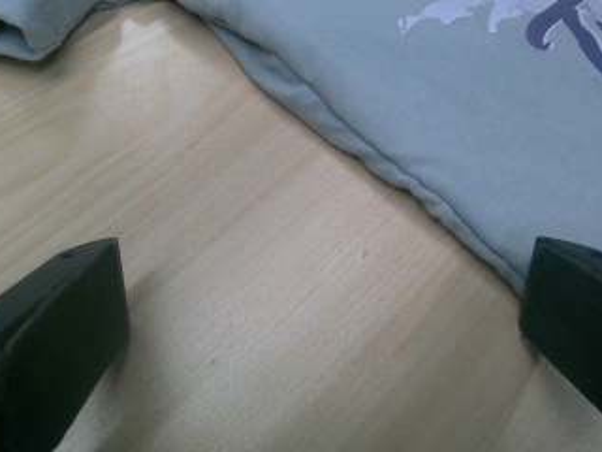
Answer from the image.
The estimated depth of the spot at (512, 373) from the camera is 92 millimeters.
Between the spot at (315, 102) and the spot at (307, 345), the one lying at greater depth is the spot at (315, 102).
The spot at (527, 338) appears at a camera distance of 94 millimeters.
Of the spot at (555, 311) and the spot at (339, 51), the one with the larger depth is the spot at (339, 51).
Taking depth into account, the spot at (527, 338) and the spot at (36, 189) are 130 millimeters apart.
